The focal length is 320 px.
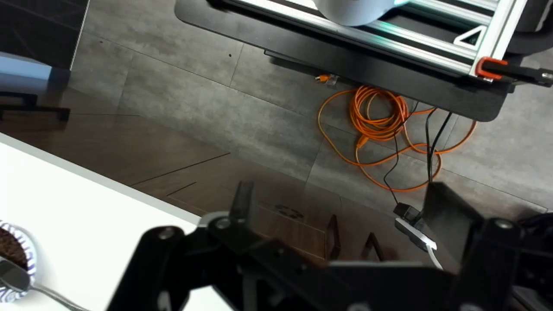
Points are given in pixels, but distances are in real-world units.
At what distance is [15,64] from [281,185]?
1099 millimetres

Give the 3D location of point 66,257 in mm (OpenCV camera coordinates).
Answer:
(-317, 151, 475)

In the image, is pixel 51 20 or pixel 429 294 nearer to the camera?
pixel 429 294

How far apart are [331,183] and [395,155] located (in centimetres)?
28.4

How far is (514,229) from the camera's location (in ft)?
0.366

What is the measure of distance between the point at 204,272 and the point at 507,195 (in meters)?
1.504

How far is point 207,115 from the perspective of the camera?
1.397 metres

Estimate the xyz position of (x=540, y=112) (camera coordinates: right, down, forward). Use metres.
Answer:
(1.012, -0.170, 1.226)

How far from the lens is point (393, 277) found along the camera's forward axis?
0.298ft

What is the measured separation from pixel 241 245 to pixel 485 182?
145.7cm

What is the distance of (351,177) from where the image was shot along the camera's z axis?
1.332 metres

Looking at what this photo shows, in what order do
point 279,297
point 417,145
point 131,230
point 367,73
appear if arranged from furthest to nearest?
point 417,145, point 367,73, point 131,230, point 279,297

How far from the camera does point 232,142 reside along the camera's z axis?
1392 millimetres

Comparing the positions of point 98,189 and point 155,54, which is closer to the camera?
point 98,189

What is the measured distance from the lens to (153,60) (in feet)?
4.622

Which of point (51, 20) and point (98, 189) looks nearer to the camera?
point (98, 189)

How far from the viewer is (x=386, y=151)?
1.296 meters

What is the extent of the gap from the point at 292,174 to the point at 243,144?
251mm

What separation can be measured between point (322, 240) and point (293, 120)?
709 mm

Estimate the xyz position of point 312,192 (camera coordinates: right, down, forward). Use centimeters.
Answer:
(12.4, 13.2, 115.5)

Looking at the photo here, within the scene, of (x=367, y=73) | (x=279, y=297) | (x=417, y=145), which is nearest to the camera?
(x=279, y=297)

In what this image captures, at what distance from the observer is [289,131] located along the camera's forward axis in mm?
1346

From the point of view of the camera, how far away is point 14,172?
0.468 metres
